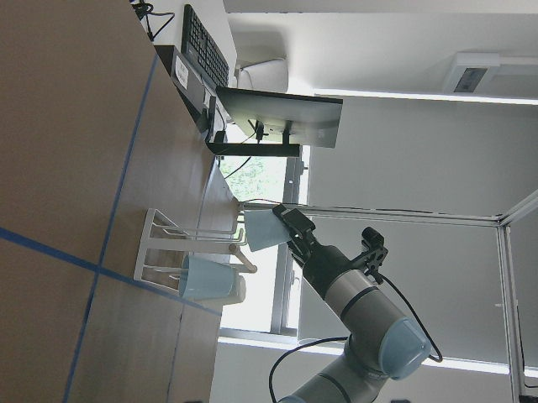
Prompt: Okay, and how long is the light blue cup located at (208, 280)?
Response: 9.2 cm

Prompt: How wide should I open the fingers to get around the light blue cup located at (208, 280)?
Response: 6.5 cm

